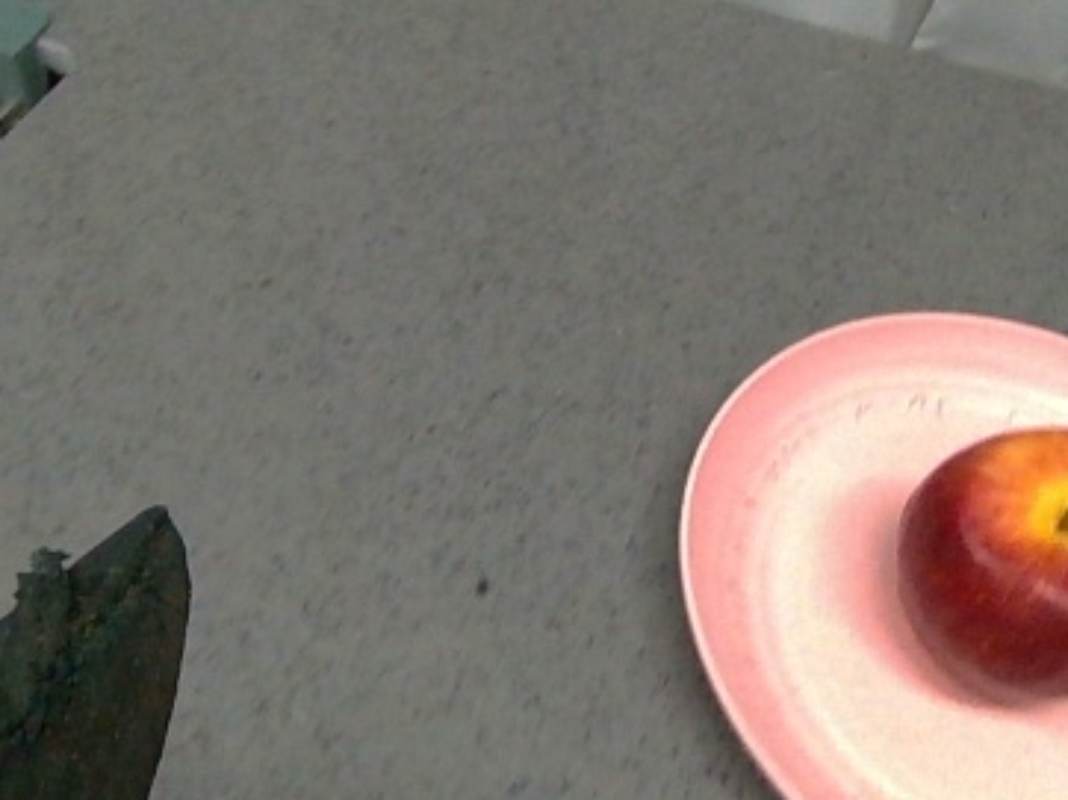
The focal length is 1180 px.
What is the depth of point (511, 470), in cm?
41.1
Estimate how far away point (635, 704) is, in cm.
35.6
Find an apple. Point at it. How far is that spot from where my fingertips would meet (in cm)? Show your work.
Where the fingertips would meet: at (672, 550), depth ≈ 10.2 cm
Apple: at (1037, 553), depth ≈ 32.1 cm
Forward = object depth − fingertip depth = 32.1 − 10.2 = 21.9 cm
Right of the fingertips ≈ 12.2 cm
Down from the fingertips ≈ 4.1 cm
Straight-line distance = √(forward² + right² + down²) = √(21.9² + 12.2² + 4.1²) = 25.4 cm
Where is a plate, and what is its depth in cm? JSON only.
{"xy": [821, 612], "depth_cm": 37.7}
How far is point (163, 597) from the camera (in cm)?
9.5
